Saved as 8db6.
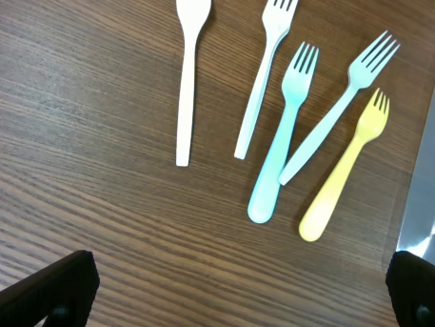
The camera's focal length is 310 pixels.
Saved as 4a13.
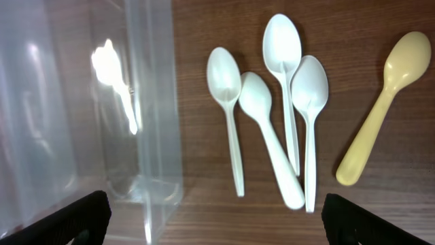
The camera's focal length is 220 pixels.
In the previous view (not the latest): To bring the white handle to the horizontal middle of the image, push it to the left.
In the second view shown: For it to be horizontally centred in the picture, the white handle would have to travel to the left.
